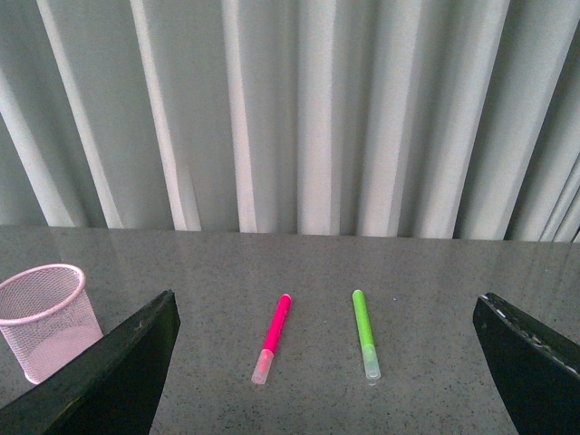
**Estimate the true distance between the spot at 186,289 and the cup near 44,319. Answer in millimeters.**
212

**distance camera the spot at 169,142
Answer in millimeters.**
579

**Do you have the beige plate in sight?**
no

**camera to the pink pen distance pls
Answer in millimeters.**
426

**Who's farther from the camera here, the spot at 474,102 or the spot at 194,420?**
spot at 474,102

